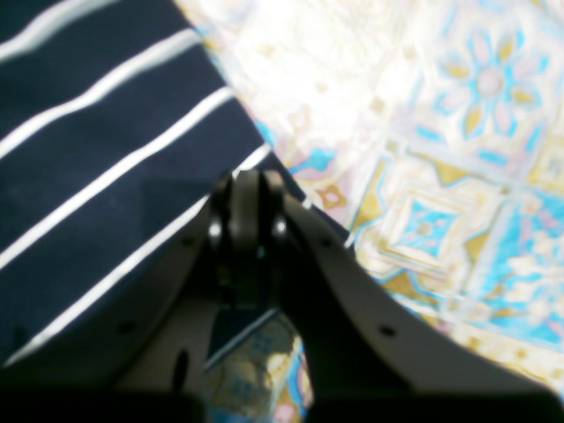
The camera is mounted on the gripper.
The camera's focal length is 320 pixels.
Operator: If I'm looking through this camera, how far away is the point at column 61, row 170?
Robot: 0.147 metres
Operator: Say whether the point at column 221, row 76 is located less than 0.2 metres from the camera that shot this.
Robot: Yes
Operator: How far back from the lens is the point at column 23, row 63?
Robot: 0.139 metres
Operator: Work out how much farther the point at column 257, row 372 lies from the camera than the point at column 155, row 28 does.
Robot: 0.030 metres
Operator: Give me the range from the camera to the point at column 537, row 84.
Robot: 0.193 metres
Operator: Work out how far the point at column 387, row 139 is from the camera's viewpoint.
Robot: 0.181 metres
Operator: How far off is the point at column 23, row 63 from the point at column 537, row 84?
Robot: 0.269 metres
